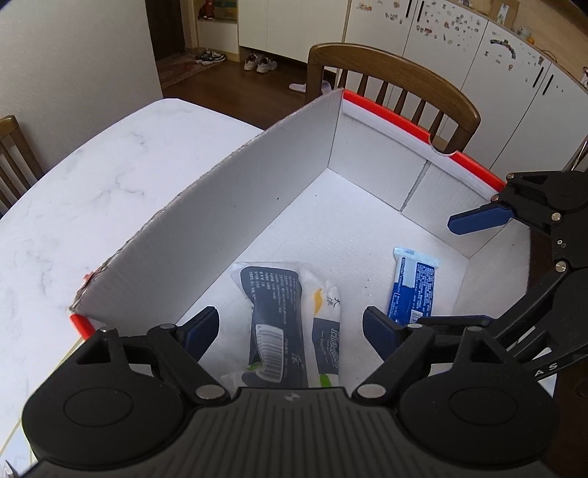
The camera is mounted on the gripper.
**Question:** Tell me the distance from the viewpoint to the spot at pixel x=454, y=427.
A. 19 mm B. 41 mm
**Answer:** B.

**Question:** Which is closer to the camera if you compare the spot at pixel x=233, y=220 and the spot at pixel x=499, y=143?
A. the spot at pixel x=233, y=220 B. the spot at pixel x=499, y=143
**Answer:** A.

**Question:** Judging from the image, how far is the spot at pixel x=454, y=427 from the spot at pixel x=233, y=220?
A. 92 mm B. 44 mm C. 196 mm
**Answer:** C.

**Question:** What is the depth value of the spot at pixel x=72, y=190?
A. 283 mm B. 581 mm C. 138 mm
**Answer:** A.

